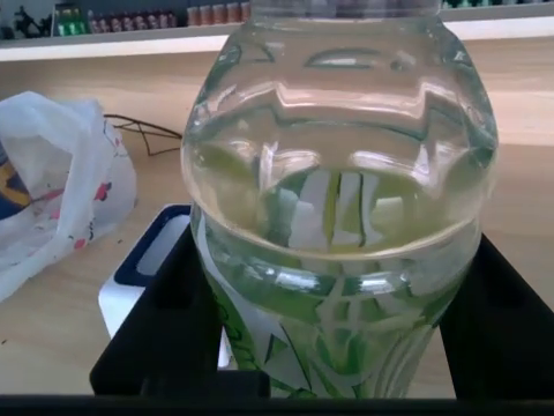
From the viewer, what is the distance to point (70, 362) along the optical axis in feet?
0.973

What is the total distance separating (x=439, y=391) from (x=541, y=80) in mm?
405

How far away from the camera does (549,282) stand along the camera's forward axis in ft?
0.932

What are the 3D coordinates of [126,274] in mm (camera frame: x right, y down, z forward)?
(-104, 46, 270)

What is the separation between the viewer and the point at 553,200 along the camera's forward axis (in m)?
0.368

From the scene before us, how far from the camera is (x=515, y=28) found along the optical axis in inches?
14.64

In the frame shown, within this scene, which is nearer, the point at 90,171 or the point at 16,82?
the point at 90,171

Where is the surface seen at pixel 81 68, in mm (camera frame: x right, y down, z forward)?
(-363, -260, 720)

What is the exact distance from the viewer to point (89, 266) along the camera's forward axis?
393 mm

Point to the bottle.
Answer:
(334, 231)

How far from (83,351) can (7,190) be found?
252 mm

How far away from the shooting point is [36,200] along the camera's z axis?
49.6 centimetres

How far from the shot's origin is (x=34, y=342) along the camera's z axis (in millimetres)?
319

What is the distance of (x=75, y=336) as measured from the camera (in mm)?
318

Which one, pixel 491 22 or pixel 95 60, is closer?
pixel 491 22

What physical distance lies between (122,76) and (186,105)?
0.428 ft

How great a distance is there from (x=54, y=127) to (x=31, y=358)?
1.010 ft

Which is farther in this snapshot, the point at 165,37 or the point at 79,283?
the point at 165,37
